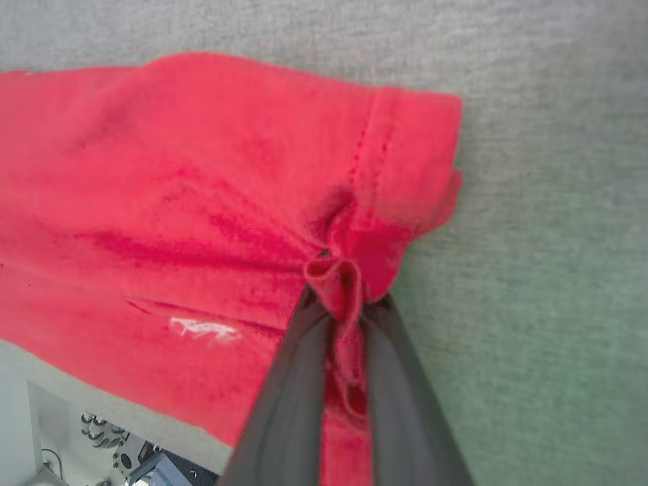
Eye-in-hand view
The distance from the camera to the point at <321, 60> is 3.6 inches.
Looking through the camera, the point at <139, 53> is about 4.6 inches away.
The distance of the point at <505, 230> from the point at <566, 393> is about 1.8 inches.
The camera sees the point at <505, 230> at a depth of 3.2 inches.
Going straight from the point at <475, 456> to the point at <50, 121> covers 7.8 inches.
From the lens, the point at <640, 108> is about 2.6 inches away.
